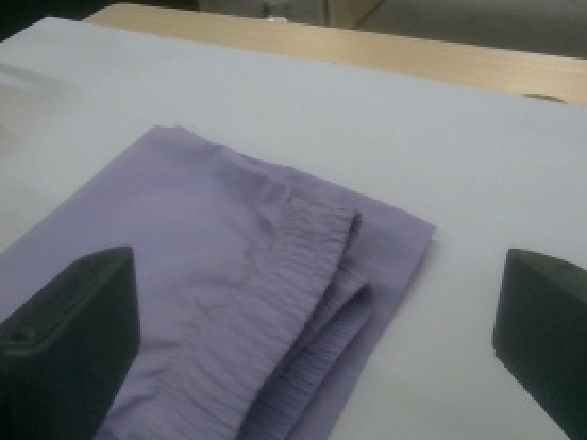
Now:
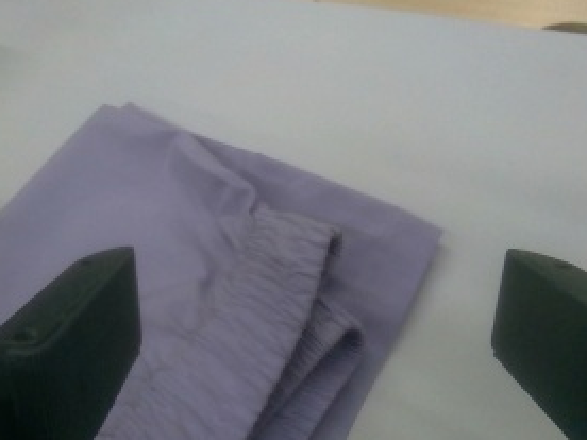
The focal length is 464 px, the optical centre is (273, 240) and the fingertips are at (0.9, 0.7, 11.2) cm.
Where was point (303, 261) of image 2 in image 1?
[332, 231]
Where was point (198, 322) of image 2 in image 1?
[245, 275]
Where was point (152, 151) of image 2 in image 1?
[197, 161]
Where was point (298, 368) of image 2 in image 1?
[324, 311]
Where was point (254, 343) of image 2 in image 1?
[292, 288]
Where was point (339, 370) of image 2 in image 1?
[355, 320]
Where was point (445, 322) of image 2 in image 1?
[438, 296]
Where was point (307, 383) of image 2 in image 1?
[332, 324]
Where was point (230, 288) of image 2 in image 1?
[270, 256]
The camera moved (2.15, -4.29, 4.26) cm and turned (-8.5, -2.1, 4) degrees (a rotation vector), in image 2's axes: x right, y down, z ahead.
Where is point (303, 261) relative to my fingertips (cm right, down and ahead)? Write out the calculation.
Same point in image 1: (332, 231)
Lens distortion: small
Corrected for the turn = (332, 231) rotated by (8.5, 2.1, -4) degrees = (347, 156)
Parallax in y = 156 - 261 = -105 px
Pixels from centre = 156 - 240 = -84 px
Depth = (focal length * move down - pixels from centre * move ahead) / parallax = (464 * (-4.29) - (-84) * 4.26) / (-105) = (-1990.56 - (-357.84)) / (-105) = -1632.72 / (-105) = 15.5 cm
Right of the camera = (x - centre x) * depth / focal length = (303 - 273) * 15.5 / 464 = 1.0 cm
Down from the camera = (y - centre y) * depth / focal length = (261 - 240) * 15.5 / 464 = 0.7 cm
From the fingertips = (right, down, depth) - fingertips = (1.0, 0.7, 15.5) - (0.9, 0.7, 11.2) = (0.1, 0.0, 4.3) cm
Would the fingertips close on that exact spot? no
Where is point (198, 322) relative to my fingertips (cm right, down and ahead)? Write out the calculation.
Same point in image 1: (245, 275)
Lens distortion: small
Corrected for the turn = (245, 275) rotated by (8.5, 2.1, -4) degrees = (262, 207)
Parallax in y = 207 - 322 = -115 px
Pixels from centre = 207 - 240 = -33 px
Depth = (focal length * move down - pixels from centre * move ahead) / parallax = (464 * (-4.29) - (-33) * 4.26) / (-115) = (-1990.56 - (-140.58)) / (-115) = -1849.98 / (-115) = 16.1 cm
Right of the camera = (x - centre x) * depth / focal length = (198 - 273) * 16.1 / 464 = -2.6 cm
Down from the camera = (y - centre y) * depth / focal length = (322 - 240) * 16.1 / 464 = 2.8 cm
From the fingertips = (right, down, depth) - fingertips = (-2.6, 2.8, 16.1) - (0.9, 0.7, 11.2) = (-3.5, 2.1, 4.9) cm
Would the fingertips close on that exact spot? no
